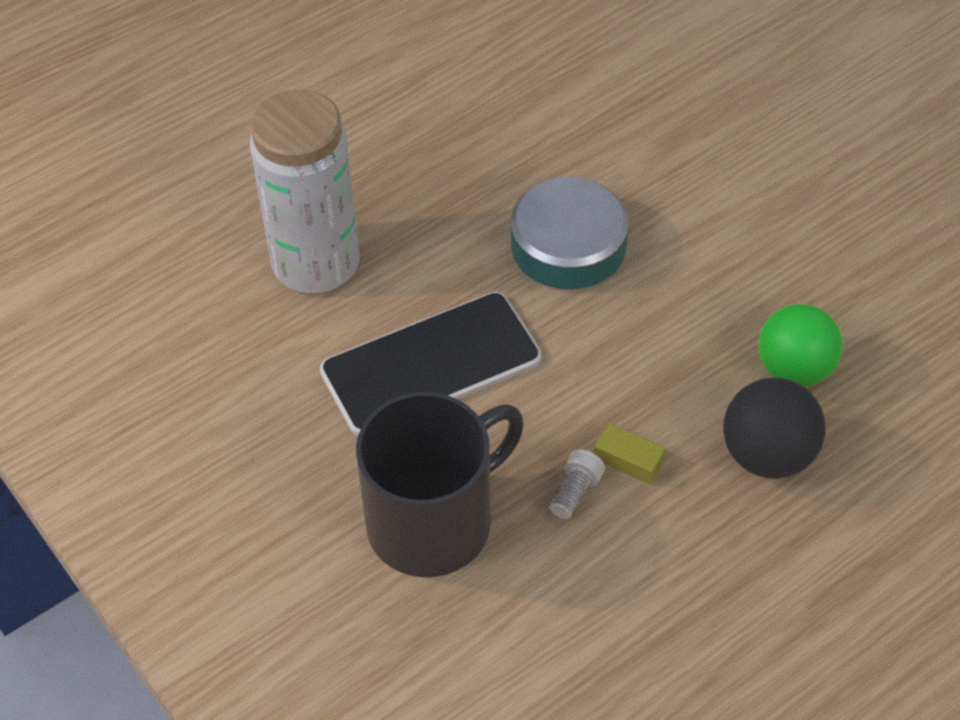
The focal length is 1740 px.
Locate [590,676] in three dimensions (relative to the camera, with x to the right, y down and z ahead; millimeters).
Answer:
(69, 196, 1079)

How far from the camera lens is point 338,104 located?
1368 mm

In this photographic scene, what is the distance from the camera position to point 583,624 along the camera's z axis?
3.608ft

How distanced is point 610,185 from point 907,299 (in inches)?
9.29

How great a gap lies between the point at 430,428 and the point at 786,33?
505 millimetres

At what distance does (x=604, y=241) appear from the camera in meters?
1.237

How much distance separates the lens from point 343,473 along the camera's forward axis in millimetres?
1168

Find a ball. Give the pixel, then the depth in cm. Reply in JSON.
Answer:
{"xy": [774, 428], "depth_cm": 111.2}

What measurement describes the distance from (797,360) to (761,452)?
82 mm

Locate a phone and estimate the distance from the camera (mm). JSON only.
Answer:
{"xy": [433, 358], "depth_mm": 1212}

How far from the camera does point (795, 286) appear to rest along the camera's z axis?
1.256 m

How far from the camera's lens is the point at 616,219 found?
4.099 feet

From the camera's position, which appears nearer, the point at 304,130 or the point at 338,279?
the point at 304,130

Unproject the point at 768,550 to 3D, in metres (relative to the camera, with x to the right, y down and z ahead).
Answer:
(0.187, 0.124, 1.129)

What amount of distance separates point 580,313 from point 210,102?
35.5 cm

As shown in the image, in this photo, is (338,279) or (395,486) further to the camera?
(338,279)

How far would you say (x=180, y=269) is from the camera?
1.273m

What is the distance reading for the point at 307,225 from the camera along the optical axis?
119.0 cm
